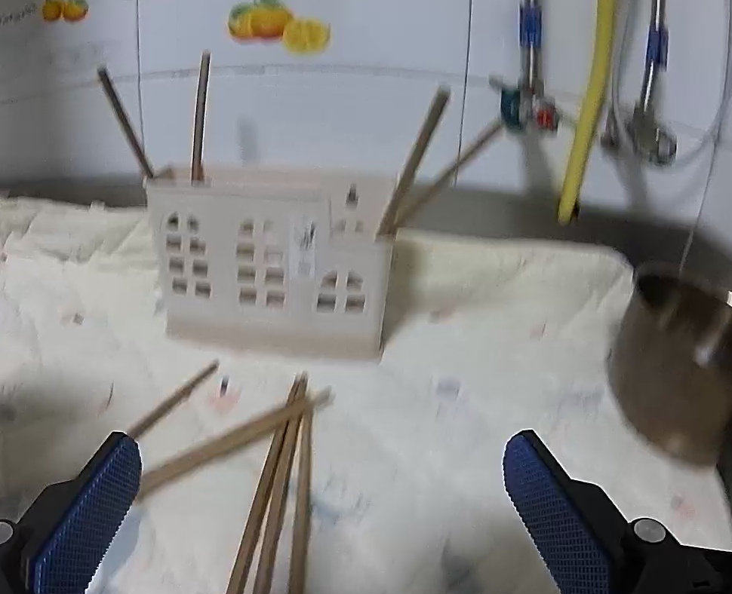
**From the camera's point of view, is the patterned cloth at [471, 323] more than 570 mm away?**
No.

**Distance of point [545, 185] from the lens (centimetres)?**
46.3 cm.

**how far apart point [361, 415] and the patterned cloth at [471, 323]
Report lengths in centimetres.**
16.8 cm.

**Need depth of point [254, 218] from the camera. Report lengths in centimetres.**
32.0 cm.

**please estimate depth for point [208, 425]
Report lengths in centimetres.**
30.1 cm.

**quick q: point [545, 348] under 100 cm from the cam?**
Yes.

